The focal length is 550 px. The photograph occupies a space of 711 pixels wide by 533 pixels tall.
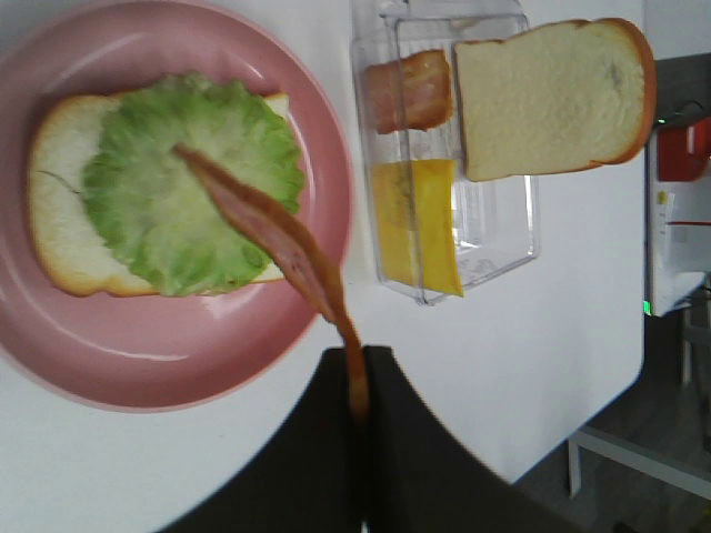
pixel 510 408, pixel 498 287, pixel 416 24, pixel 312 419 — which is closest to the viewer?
pixel 312 419

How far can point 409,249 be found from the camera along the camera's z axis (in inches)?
14.24

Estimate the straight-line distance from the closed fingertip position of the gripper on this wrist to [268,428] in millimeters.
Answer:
262

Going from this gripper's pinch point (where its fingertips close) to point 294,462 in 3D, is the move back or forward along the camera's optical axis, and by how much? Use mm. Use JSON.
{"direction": "back", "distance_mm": 46}

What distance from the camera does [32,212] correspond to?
244 millimetres

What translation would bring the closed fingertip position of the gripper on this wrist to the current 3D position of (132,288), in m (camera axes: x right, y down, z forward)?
(-0.108, -0.009, 0.150)

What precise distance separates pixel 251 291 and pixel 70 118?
0.447 ft

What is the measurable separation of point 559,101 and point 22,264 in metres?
0.334

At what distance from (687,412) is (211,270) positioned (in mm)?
3342

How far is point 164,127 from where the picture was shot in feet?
0.887

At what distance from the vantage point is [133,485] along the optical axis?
308 mm

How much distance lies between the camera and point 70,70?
260 mm

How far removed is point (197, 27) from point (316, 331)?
0.202 m

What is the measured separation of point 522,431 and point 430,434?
1.727 ft

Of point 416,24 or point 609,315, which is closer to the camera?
point 416,24

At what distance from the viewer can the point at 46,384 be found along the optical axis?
9.60 inches

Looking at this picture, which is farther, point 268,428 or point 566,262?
point 566,262

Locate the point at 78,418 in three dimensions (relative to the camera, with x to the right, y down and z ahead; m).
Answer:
(-0.142, 0.091, 0.286)

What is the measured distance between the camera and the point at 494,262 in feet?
1.429

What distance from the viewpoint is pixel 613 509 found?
2.493 m

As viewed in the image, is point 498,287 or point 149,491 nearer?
point 149,491

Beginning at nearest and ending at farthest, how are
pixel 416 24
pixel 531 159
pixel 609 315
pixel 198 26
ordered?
pixel 198 26 < pixel 416 24 < pixel 531 159 < pixel 609 315

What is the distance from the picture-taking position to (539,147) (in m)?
0.393

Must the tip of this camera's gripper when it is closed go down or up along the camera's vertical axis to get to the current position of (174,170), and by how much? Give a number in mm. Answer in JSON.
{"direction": "up", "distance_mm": 68}

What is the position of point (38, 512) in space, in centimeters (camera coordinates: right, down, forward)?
(-15.9, 13.6, 27.8)

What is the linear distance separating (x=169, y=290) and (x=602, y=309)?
1.686 feet

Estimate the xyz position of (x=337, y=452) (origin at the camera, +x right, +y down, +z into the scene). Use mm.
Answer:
(-2, 30, 77)
